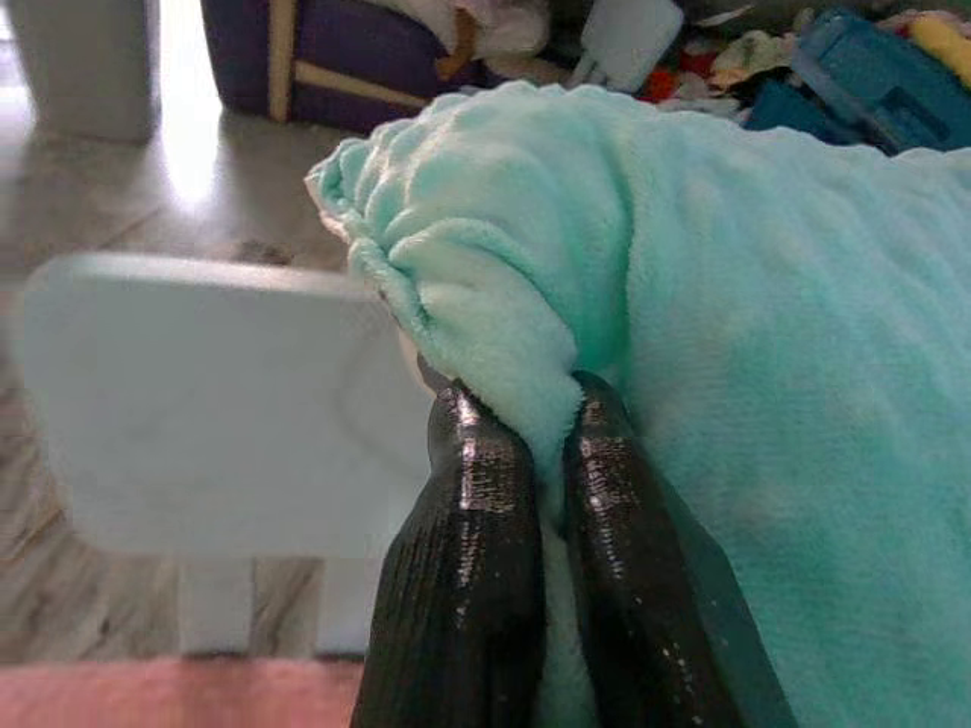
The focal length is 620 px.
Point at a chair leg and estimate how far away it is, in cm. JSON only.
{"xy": [217, 587], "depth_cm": 41.0}
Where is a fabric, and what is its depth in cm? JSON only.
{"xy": [766, 284], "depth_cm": 10.5}
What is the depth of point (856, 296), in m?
0.108
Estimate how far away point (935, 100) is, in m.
0.837
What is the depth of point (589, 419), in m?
0.078
